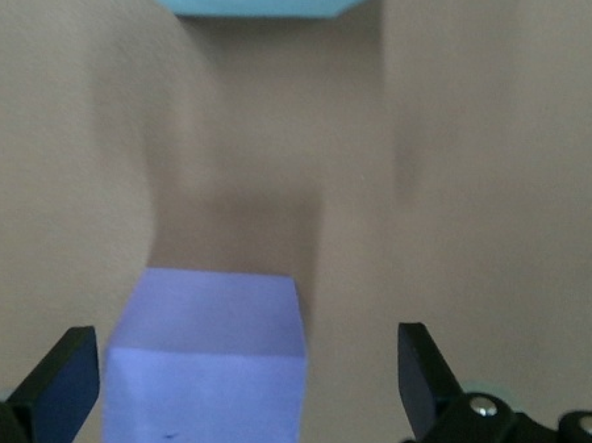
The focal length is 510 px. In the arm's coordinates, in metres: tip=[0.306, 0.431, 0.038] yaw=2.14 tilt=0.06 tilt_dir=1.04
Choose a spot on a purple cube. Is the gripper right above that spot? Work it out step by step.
Purple cube: at (203, 364)
Spot straight below the gripper: (248, 333)
Error right in the picture ≈ -0.012 m
Error up in the picture ≈ 0.004 m
Picture right, in the arm's axes = (cos(yaw), sin(yaw)) = (cos(2.14), sin(2.14)) = (-0.539, 0.842)
Picture up, in the arm's axes = (-sin(yaw), cos(yaw)) = (-0.842, -0.539)
Move = error right * picture right + error up * picture up = -0.012 * (-0.539, 0.842) + 0.004 * (-0.842, -0.539) = (0.003, -0.012) m
New position = tip + move = (0.306, 0.431) + (0.003, -0.012) = (0.309, 0.419) m
Distance to move = sqrt(0.003^2 + (-0.012)^2) = 0.012 m
Lined up (within 0.02 m)? 0.012 < 0.02, so yes
